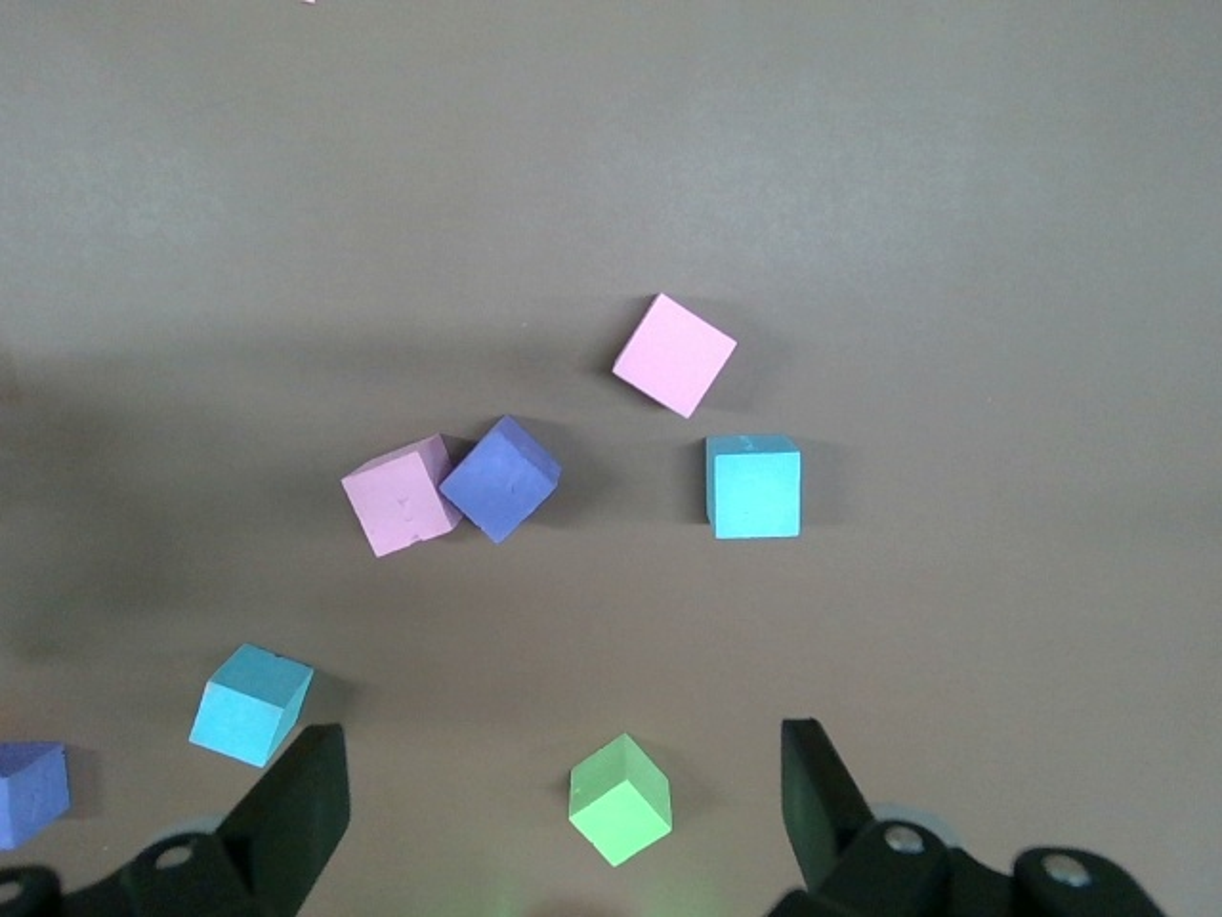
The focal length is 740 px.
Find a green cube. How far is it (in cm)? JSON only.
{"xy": [617, 788], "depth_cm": 57.2}
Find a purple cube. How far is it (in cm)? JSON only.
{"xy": [35, 801], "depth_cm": 61.3}
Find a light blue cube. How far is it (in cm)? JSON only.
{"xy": [252, 702], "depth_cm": 55.9}
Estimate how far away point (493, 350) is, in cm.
54.5
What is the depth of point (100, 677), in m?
0.623
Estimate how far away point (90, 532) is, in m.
0.589
